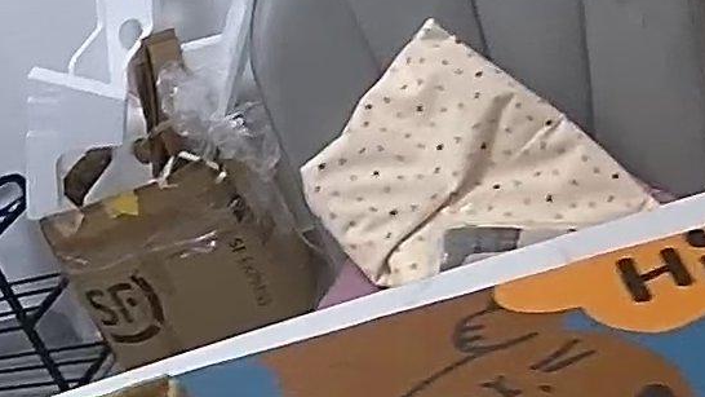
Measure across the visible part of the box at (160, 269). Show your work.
True size ≈ 43.8 cm
Edge pixels: (80, 301), (283, 221)
Size in the image = √((283 − 80)² + (301 − 221)²) = 218 px
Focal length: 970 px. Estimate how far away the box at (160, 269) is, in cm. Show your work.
Depth = focal length × true size ÷ size in the image = 970 × 43.8 ÷ 218 = 194.9 cm
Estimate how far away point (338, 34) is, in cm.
101.6
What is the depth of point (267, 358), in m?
0.516
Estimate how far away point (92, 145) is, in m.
1.840
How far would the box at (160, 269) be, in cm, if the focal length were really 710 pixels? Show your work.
Depth = focal length × true size ÷ size in the image = 710 × 43.8 ÷ 218 = 142.7 cm
